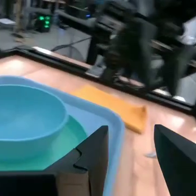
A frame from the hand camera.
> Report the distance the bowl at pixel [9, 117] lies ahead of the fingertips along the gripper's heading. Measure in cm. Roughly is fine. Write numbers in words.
Eighteen centimetres
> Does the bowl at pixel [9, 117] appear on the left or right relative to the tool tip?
Left
